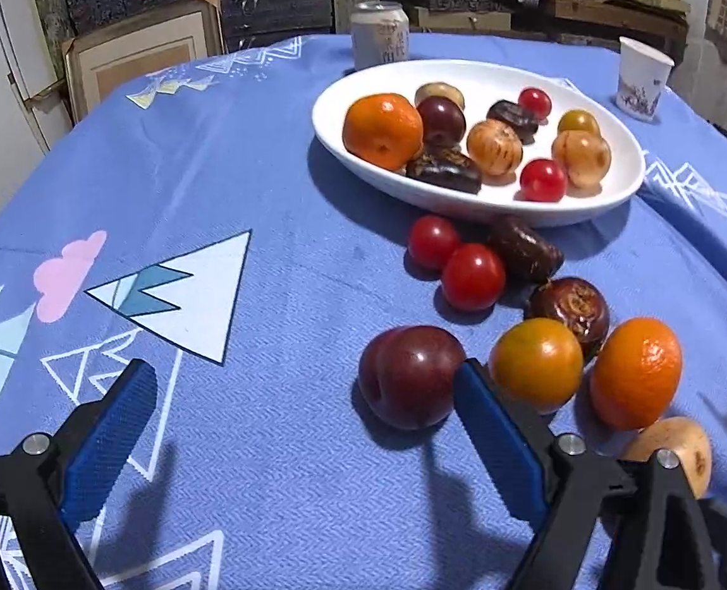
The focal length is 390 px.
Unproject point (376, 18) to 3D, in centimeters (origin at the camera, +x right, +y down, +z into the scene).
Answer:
(2.4, -28.1, 32.6)

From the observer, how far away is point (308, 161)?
277mm

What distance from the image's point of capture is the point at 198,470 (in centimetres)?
13.4

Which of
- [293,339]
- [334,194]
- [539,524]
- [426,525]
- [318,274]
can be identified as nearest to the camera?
[539,524]

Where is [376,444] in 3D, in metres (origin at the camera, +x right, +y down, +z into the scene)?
(0.006, 0.058, 0.144)

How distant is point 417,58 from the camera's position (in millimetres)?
428

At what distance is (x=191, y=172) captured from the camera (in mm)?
277

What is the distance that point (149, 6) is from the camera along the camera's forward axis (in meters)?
0.964

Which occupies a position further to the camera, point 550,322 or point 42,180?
point 42,180

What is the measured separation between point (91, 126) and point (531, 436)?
0.533 meters

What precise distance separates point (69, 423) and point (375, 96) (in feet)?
0.686

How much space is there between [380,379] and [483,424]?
1.66 inches

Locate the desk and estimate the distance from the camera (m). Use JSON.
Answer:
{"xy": [245, 172], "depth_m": 0.271}

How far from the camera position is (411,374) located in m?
0.126

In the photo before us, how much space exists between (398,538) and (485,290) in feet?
0.353

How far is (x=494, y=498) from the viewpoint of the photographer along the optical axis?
12.6 centimetres

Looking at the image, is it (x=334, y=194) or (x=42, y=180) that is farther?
(x=42, y=180)

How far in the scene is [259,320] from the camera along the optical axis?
183mm
